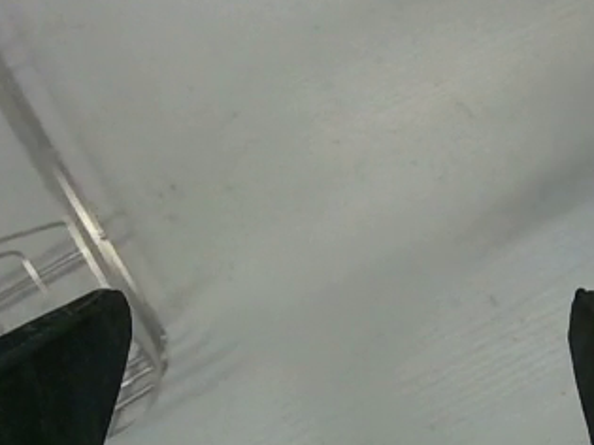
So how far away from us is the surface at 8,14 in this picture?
Approx. 40.8 centimetres
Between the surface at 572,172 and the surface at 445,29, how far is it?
Approx. 10.5 centimetres
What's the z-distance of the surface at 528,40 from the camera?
Approx. 39.3 centimetres
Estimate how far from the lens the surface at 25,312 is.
Approx. 41.0 centimetres
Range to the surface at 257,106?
Approx. 40.2 centimetres
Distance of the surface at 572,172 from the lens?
Approx. 39.2 centimetres
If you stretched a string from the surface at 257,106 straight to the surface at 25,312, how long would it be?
Approx. 16.6 centimetres
